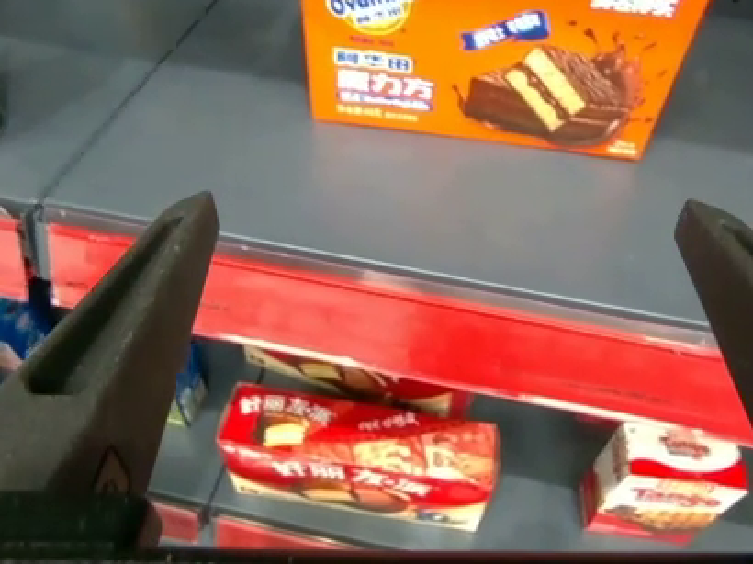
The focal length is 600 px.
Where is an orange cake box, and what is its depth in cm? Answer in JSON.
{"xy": [504, 22], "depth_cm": 26.6}
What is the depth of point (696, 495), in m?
0.510
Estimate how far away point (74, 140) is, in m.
0.302
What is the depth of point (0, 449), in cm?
6.6
